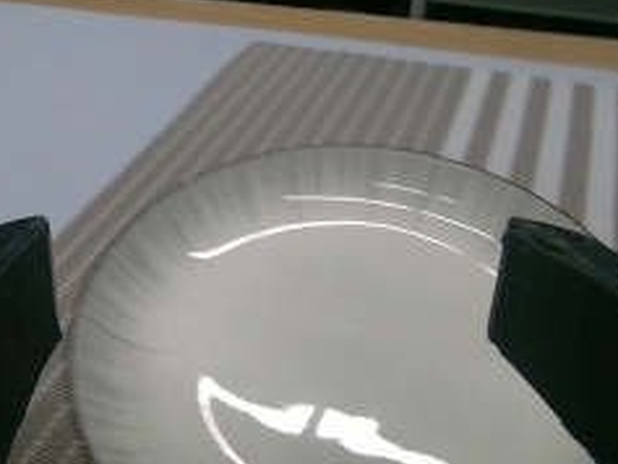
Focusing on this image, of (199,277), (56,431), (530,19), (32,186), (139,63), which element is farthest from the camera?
(530,19)

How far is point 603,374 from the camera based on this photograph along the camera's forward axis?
0.083 meters

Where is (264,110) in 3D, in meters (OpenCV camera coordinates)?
(-0.027, -0.071, 0.333)

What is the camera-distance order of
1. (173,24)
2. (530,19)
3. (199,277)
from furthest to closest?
(530,19) > (173,24) > (199,277)

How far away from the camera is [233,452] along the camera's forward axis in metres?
0.177

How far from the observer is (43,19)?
0.449m

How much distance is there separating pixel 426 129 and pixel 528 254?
22.8 centimetres

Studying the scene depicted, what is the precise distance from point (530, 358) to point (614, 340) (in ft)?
0.067

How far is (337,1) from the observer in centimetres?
165.5

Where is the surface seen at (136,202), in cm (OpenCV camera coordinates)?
(-8.5, -1.5, 27.0)

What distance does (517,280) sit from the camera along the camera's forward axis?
0.334 ft

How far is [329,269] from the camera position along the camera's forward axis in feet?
0.779

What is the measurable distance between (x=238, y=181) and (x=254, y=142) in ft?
0.202

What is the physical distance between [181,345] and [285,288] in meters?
0.048

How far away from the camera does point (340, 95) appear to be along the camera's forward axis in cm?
34.6

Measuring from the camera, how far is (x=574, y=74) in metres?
0.362

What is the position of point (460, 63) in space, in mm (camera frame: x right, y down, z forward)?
(93, -106, 374)

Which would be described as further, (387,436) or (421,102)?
(421,102)

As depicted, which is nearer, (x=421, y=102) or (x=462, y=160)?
(x=462, y=160)

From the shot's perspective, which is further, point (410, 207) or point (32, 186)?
point (32, 186)

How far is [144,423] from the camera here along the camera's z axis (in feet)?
0.588

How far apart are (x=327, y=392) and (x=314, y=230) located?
0.080 meters

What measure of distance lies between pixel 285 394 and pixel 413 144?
0.163 metres
